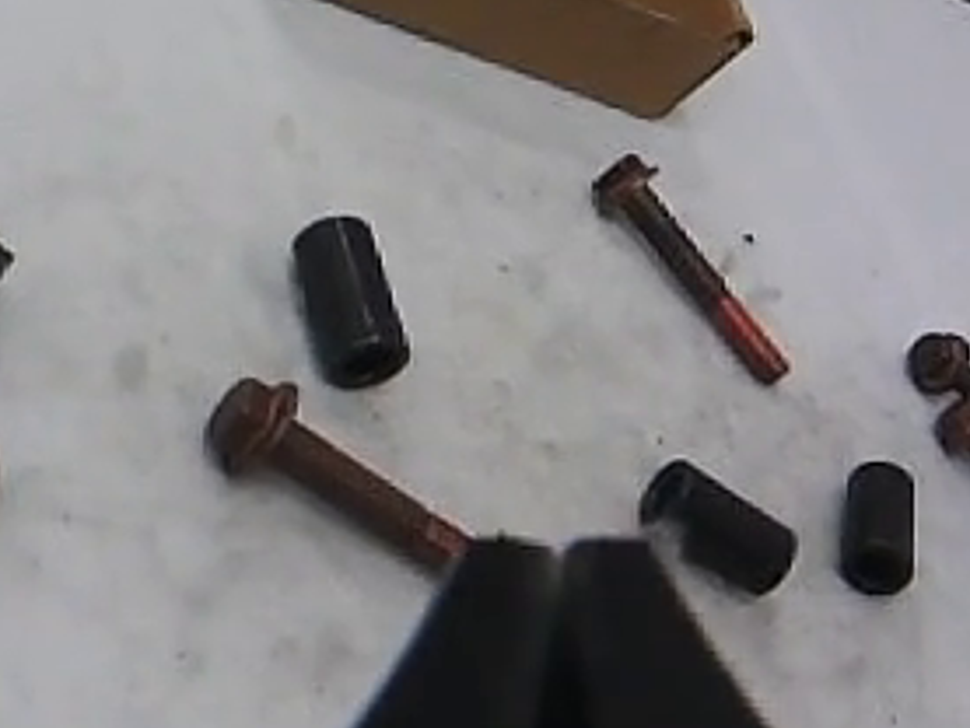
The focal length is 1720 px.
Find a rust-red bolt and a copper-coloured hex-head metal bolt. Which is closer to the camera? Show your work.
Rust-red bolt: pixel (943, 355), depth ≈ 52.2 cm
Copper-coloured hex-head metal bolt: pixel (625, 197), depth ≈ 46.8 cm
Depths: 46.8 < 52.2
Answer: copper-coloured hex-head metal bolt
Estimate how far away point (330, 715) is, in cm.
30.0
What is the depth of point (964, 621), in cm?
45.7
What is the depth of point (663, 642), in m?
0.099
